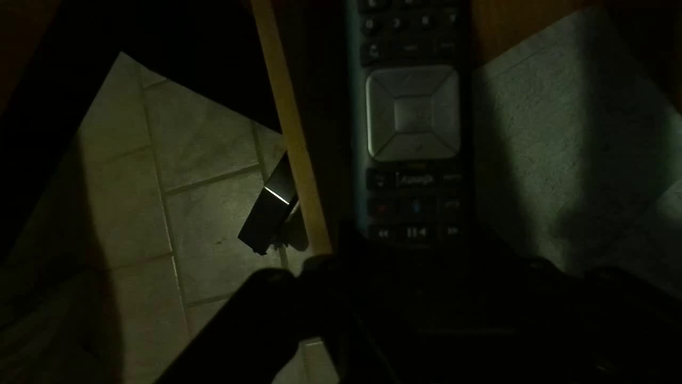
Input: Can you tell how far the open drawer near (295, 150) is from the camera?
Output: about 18.5 cm
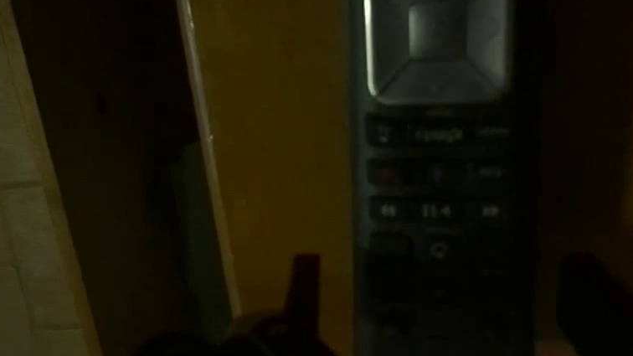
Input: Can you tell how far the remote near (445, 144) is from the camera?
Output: about 13.7 cm
